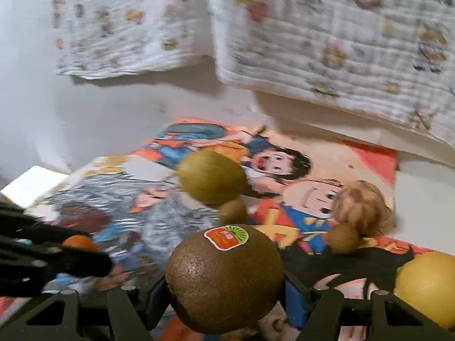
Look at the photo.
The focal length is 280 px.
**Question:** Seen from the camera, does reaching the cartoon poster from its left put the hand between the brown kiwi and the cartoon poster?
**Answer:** yes

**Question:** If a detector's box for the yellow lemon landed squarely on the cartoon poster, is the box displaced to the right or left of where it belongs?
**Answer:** left

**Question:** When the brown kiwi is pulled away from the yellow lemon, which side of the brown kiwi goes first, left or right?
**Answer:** left

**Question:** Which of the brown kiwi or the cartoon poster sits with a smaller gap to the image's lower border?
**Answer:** the brown kiwi

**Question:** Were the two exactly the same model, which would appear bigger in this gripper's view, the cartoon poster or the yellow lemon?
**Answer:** the yellow lemon

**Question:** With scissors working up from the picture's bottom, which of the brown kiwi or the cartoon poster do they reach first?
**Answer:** the brown kiwi

